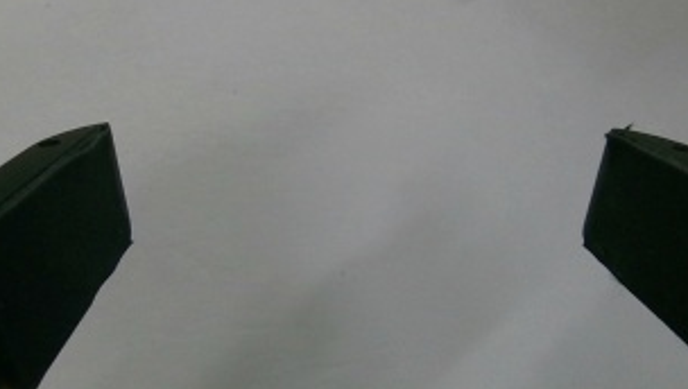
Operator: I'm trying to tell which is farther from the camera, point (213, 3) or point (336, 270).
Robot: point (213, 3)
Operator: If I drew a straight line from point (492, 168) to point (14, 188), how long would it be in mm?
Robot: 154
Operator: Calculate the distance from point (213, 3) to point (302, 347). (Unit: mm)
Robot: 158
Operator: Point (492, 168) or point (302, 347), which one's closer?
Robot: point (302, 347)
Operator: Identify the one closer to the camera: point (496, 109) or point (14, 188).
Robot: point (14, 188)
Operator: What's the range from the camera to point (646, 317) in mm?
Robot: 157
Operator: Quick check: how far is point (496, 109) from point (646, 317) in mm?
Robot: 89
